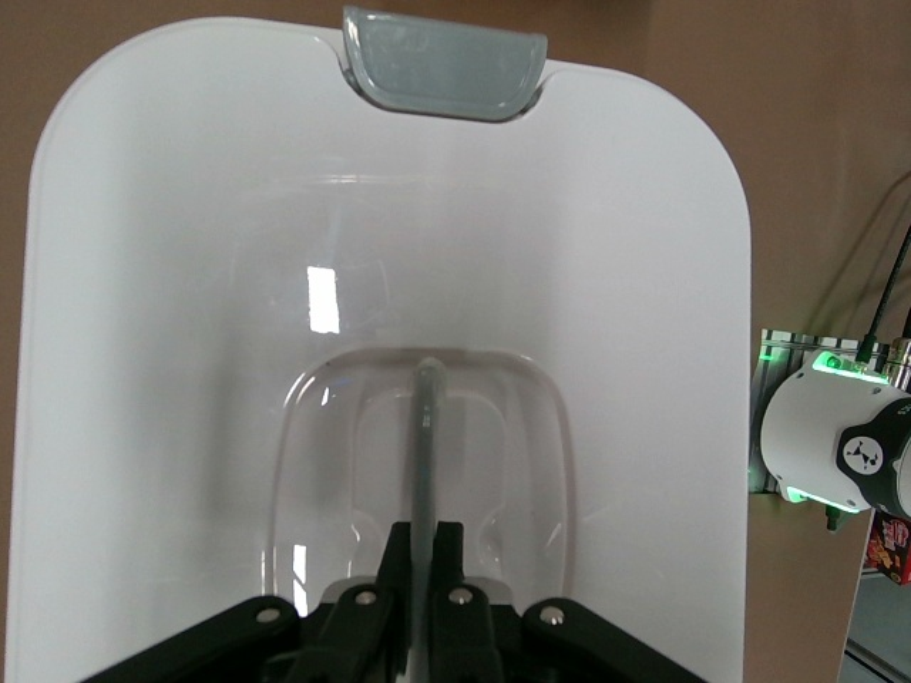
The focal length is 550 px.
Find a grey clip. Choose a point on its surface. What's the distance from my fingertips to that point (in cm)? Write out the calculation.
Where the fingertips would meet: pixel (425, 556), depth ≈ 16.4 cm
Grey clip: pixel (413, 64), depth ≈ 17.0 cm
Forward = object depth - fingertip depth = 17.0 - 16.4 = 0.6 cm
Right of the fingertips ≈ -0.4 cm
Down from the fingertips ≈ -15.0 cm
Distance = √(forward² + right² + down²) = √(0.6² + (-0.4)² + (-15.0)²) = 15.0 cm
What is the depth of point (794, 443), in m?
0.60
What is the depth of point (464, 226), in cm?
19.0
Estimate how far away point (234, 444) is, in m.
0.18
